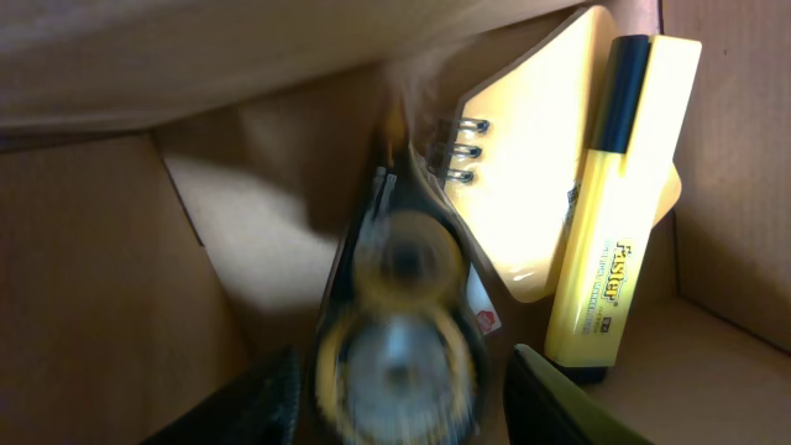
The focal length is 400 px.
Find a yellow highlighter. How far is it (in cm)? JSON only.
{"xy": [651, 63], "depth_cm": 11.3}
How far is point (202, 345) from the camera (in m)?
0.12
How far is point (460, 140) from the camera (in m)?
0.12
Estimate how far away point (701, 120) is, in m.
0.14
